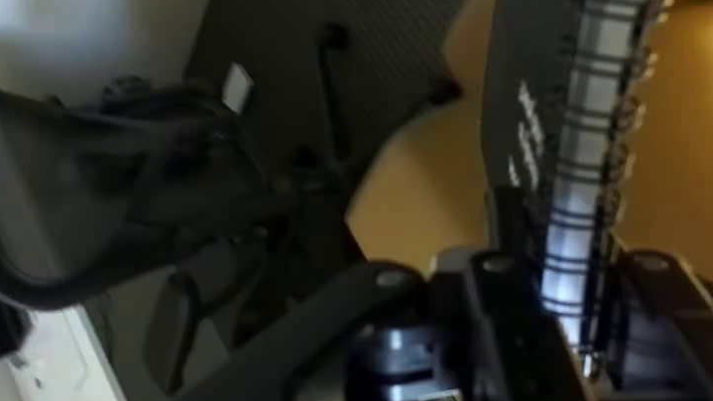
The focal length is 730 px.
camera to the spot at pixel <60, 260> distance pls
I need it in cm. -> 109 cm
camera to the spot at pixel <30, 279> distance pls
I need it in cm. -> 104 cm
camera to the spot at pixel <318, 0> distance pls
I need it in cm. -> 198 cm
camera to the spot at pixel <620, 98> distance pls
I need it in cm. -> 11 cm
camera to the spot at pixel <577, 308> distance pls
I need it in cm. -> 13 cm
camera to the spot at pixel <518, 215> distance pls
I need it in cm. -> 15 cm
